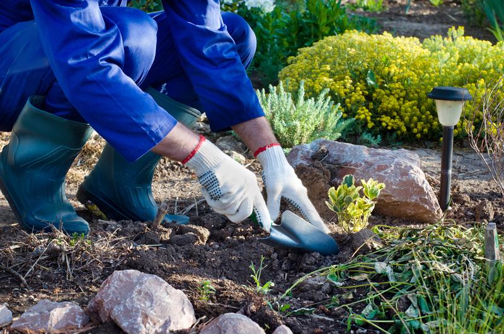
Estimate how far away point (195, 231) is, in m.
2.420
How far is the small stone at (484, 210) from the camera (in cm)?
281.4
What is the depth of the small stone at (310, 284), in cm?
199.1
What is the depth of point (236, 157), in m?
3.600
